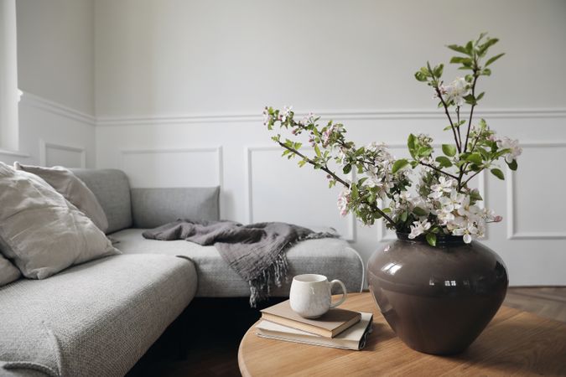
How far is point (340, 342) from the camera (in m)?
0.701
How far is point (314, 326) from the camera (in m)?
0.728
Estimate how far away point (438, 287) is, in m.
0.617
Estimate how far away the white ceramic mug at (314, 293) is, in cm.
72.3
